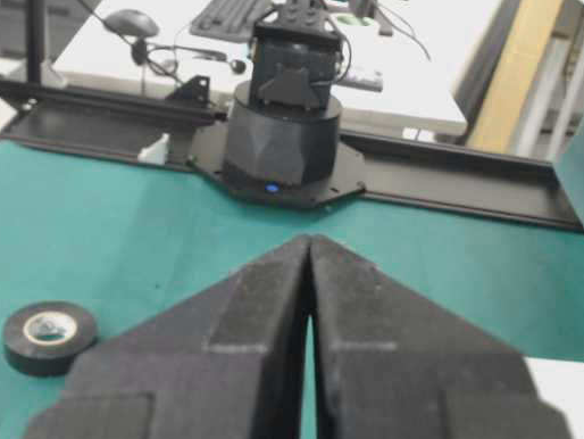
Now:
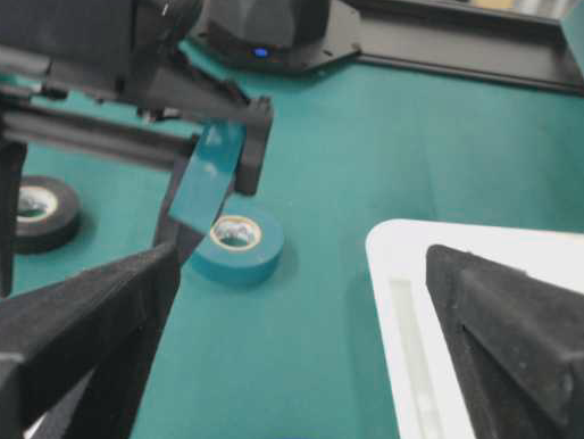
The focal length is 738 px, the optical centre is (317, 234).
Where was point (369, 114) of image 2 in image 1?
[374, 247]
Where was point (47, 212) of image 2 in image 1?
[65, 336]
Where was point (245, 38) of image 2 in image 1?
[258, 175]
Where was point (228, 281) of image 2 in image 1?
hidden
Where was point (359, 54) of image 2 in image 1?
[363, 191]
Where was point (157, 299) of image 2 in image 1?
on the gripper
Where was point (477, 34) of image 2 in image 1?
[475, 174]
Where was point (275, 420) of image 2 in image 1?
out of view
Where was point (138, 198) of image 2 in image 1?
hidden
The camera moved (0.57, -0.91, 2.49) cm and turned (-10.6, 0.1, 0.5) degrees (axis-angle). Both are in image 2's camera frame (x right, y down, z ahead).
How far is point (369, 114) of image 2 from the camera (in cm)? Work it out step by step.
Same point in image 1: (374, 247)
Lens distortion: small
Without the rotation = (374, 247) rotated by (10.6, -0.1, -0.5) degrees = (373, 109)
Disparity in y = 109 - 114 = -5 px, too small to triangulate
Estimated depth ~ 70.5 cm
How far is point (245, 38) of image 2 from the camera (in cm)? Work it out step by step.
Same point in image 1: (258, 175)
Lens distortion: small
Without the rotation = (258, 175) rotated by (10.6, -0.1, -0.5) degrees = (254, 34)
Disparity in x = 254 - 245 = 9 px, too small to triangulate
Estimated depth ~ 72.6 cm
